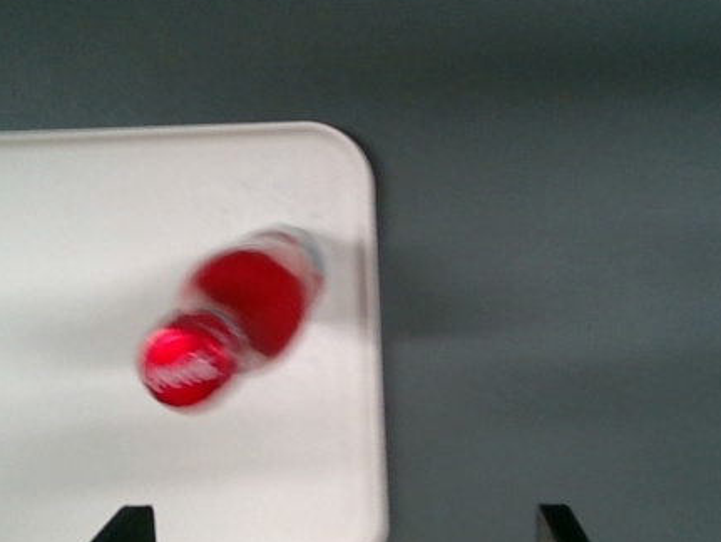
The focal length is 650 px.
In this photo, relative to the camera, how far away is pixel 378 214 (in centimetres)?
36.2

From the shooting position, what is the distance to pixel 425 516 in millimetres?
387

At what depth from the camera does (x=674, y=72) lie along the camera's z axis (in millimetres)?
350

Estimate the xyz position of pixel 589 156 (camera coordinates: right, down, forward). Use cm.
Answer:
(12.7, -6.3, 35.6)

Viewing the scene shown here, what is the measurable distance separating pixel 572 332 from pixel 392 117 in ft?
0.525

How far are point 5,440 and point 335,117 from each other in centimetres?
26.9

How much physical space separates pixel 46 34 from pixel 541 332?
0.317 m

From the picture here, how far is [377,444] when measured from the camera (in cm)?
37.6

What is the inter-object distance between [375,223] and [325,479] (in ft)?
0.506

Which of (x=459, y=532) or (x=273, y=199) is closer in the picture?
(x=273, y=199)

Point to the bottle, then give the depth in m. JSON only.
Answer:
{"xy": [224, 325], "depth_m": 0.224}

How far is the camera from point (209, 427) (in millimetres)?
376

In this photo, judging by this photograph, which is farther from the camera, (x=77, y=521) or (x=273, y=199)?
(x=77, y=521)

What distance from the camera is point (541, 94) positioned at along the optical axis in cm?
35.2

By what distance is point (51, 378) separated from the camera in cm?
37.4

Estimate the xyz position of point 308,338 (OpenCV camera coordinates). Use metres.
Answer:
(-0.029, 0.039, 0.368)

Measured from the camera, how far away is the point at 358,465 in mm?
378

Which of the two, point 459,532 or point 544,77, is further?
point 459,532
